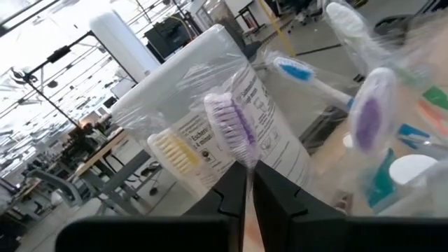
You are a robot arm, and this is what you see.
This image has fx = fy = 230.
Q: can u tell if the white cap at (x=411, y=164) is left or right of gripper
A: right
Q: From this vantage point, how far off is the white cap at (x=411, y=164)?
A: 121 millimetres
